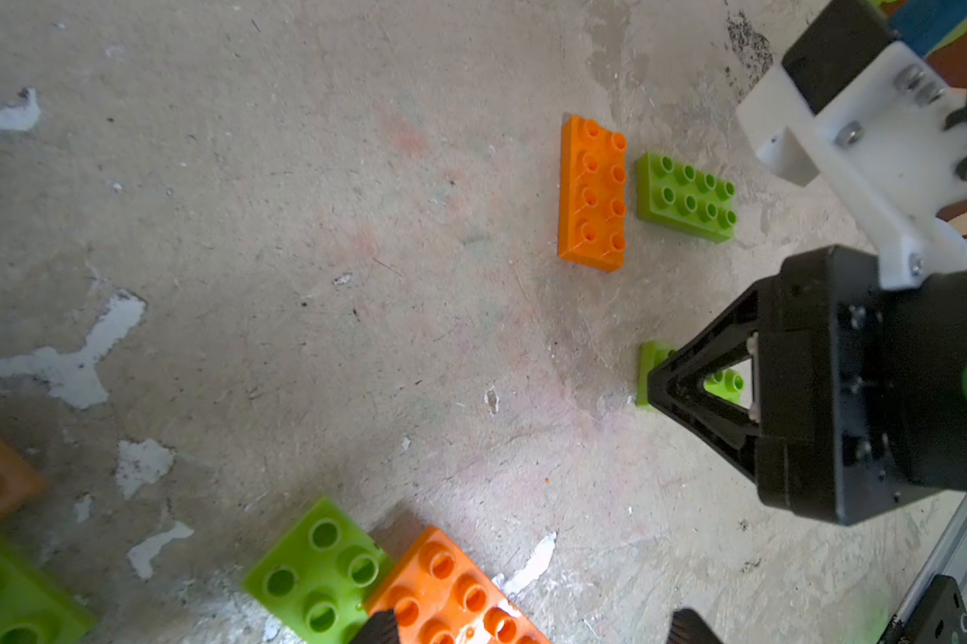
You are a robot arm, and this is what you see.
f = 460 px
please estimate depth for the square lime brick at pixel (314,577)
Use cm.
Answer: 14.2 cm
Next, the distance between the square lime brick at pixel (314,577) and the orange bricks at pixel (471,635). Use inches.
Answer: 2.1 in
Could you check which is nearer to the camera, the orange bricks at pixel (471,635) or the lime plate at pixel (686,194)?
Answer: the orange bricks
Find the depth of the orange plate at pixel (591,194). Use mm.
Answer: 211 mm
